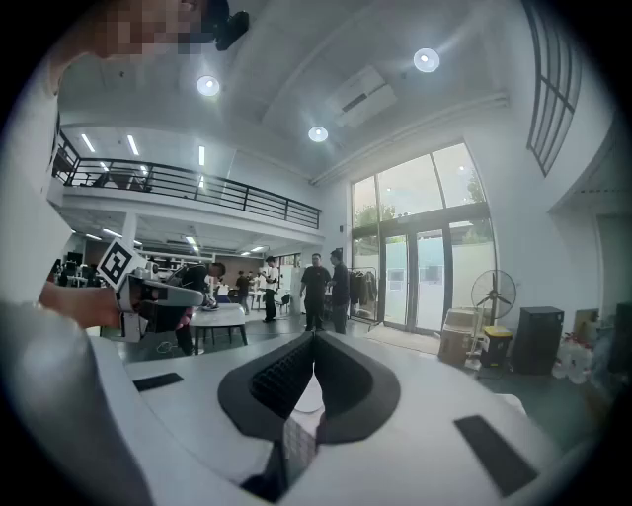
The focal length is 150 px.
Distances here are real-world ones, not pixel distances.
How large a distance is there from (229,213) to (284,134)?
121.06 inches

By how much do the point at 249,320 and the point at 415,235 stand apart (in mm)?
4549

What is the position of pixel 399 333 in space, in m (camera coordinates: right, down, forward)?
(1.832, 1.827, 2.843)

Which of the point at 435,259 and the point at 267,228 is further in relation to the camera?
the point at 267,228

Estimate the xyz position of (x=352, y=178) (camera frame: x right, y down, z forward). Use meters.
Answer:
(1.107, -2.463, 4.490)

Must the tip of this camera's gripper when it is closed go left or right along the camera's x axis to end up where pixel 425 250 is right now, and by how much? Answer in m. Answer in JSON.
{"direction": "right", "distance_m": 2.402}

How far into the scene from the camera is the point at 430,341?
7.479 ft

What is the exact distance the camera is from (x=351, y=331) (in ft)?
10.148

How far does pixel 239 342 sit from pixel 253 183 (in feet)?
12.322

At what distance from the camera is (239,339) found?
217.9 centimetres

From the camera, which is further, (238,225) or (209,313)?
(238,225)

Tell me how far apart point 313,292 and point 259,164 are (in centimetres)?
381.2

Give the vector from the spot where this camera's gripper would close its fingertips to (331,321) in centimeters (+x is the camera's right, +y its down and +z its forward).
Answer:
(35.3, 181.0, 365.3)

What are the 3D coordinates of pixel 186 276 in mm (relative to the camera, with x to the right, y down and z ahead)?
(-1533, 270, 1354)

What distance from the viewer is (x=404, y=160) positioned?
3.341 metres

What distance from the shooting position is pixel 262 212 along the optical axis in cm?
379.1

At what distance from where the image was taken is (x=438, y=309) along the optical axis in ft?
8.188

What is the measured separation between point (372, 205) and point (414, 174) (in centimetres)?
141.8

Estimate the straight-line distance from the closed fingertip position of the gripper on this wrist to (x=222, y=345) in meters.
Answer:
2.688

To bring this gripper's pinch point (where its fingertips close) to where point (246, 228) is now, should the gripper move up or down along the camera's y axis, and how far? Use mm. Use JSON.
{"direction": "up", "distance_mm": 599}

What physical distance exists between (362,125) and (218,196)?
4170mm

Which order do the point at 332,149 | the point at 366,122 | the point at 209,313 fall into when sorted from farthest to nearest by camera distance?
the point at 332,149 → the point at 366,122 → the point at 209,313

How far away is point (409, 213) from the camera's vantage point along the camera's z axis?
323.5cm

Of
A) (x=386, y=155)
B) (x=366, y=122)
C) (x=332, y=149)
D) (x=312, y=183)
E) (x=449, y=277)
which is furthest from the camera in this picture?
(x=312, y=183)

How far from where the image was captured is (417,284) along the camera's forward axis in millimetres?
2934

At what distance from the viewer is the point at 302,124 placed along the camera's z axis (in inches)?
130.77
